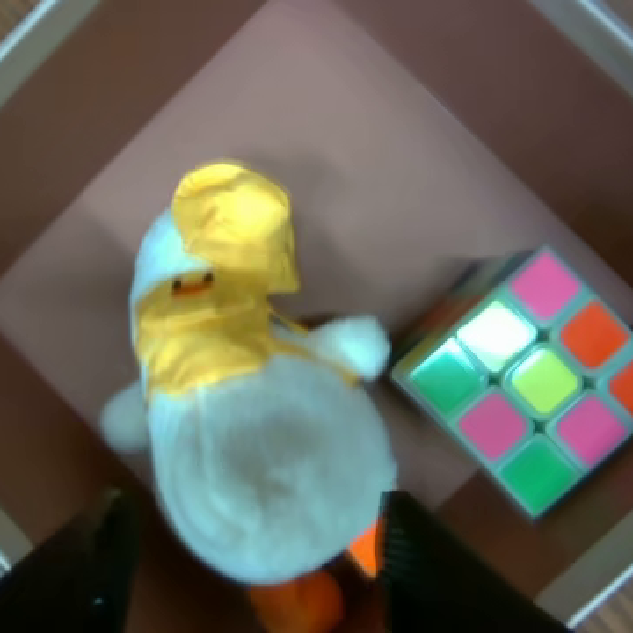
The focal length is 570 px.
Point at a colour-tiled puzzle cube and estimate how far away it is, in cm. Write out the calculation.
Location: (535, 377)
Edges: (463, 444), (603, 303)
Apparent size = sqrt((603 - 463)**2 + (444 - 303)**2) = 199 px
Actual size ~ 5.6 cm
Depth = focal length * actual size / apparent size = 570 * 5.6 / 199 = 16.0 cm
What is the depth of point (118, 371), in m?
0.231
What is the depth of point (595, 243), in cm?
20.9
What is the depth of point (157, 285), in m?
0.188
